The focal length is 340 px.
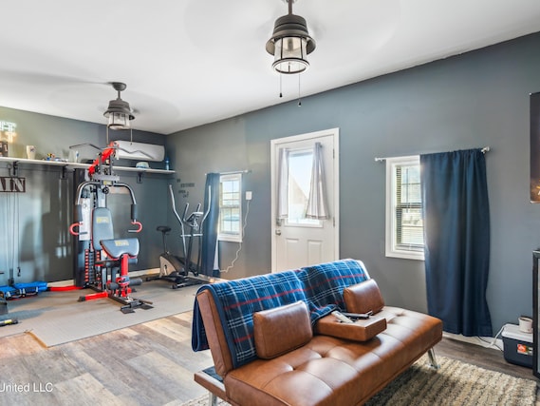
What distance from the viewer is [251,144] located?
515 centimetres

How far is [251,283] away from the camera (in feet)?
6.91

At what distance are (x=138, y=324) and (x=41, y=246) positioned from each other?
2.69 metres

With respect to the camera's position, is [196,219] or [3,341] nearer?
[3,341]

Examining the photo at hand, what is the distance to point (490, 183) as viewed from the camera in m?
2.99

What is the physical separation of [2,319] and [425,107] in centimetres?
506

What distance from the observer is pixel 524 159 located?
2.83 m

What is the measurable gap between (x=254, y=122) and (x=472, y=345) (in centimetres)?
383

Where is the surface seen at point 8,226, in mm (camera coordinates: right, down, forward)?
(-3802, 344, 4968)

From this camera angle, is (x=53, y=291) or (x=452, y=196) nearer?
(x=452, y=196)

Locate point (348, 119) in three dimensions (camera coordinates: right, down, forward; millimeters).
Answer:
(929, -985, 3995)

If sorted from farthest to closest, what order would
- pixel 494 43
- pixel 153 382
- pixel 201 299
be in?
pixel 494 43 > pixel 153 382 > pixel 201 299

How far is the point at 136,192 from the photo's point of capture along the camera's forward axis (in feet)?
20.8

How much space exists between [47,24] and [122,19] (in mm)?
614

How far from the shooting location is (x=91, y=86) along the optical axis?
4056 millimetres

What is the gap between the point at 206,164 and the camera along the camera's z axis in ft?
19.4

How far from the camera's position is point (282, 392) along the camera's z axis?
4.97 ft

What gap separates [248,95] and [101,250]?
322cm

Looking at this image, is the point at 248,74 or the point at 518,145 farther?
the point at 248,74

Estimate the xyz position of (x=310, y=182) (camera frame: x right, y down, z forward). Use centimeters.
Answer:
(52, -27, 431)

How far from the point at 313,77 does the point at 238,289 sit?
8.82 feet

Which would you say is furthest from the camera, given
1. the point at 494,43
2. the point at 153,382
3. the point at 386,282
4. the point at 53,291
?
the point at 53,291

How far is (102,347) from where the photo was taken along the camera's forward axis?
312cm
